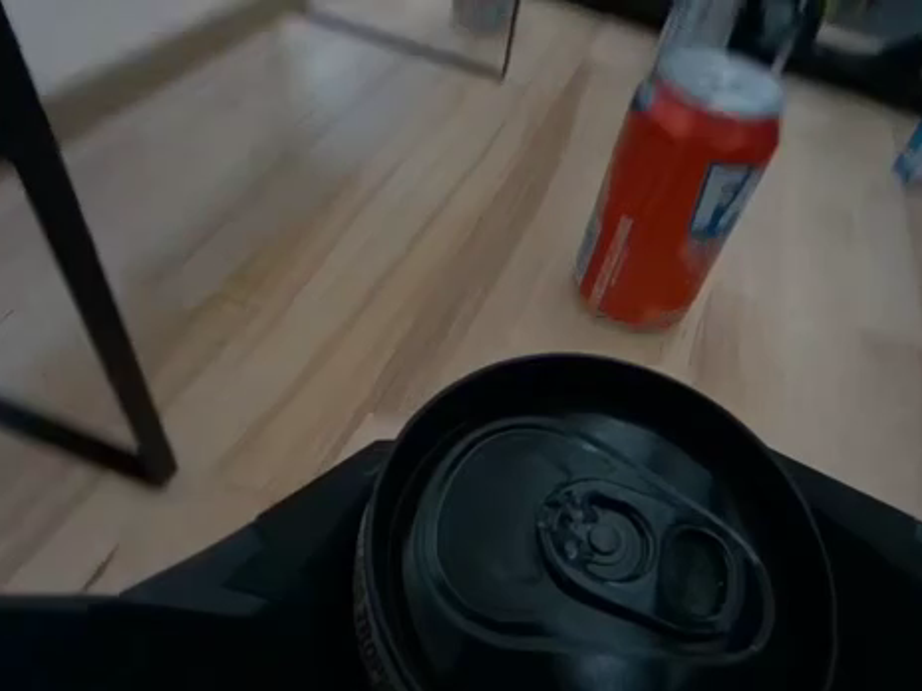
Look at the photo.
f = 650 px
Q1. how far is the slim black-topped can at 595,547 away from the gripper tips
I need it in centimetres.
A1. From the fingertips, the distance to the slim black-topped can at 595,547 comes to 3.3 centimeters.

